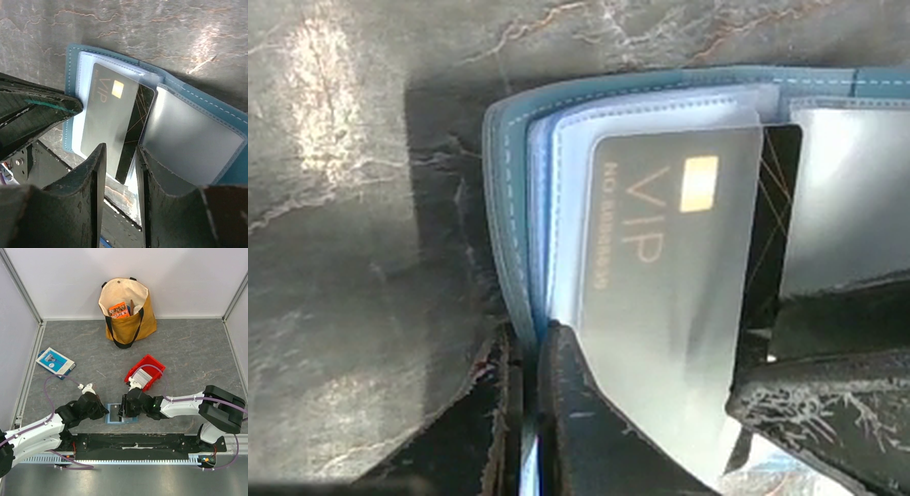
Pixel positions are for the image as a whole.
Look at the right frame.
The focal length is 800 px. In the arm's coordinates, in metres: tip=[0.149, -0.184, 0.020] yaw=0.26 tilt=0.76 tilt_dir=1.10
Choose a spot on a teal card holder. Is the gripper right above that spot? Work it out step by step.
Teal card holder: pixel (900, 186)
Spot straight below the gripper: (495, 325)
Offset right in the image: about 0.097 m
Offset up in the image: about 0.021 m
Image right, in the arm's axes = (cos(yaw), sin(yaw)) = (cos(0.26), sin(0.26)) = (0.966, 0.257)
Image up, in the arm's axes = (-sin(yaw), cos(yaw)) = (-0.257, 0.966)
Move = offset right * image right + offset up * image up = 0.097 * (0.966, 0.257) + 0.021 * (-0.257, 0.966) = (0.088, 0.045) m
Goal = tip + move = (0.149, -0.184) + (0.088, 0.045) = (0.237, -0.139) m
Length of the move = sqrt(0.088^2 + 0.045^2) = 0.099 m
Lined up (within 0.02 m)? 0.099 >= 0.02, so no
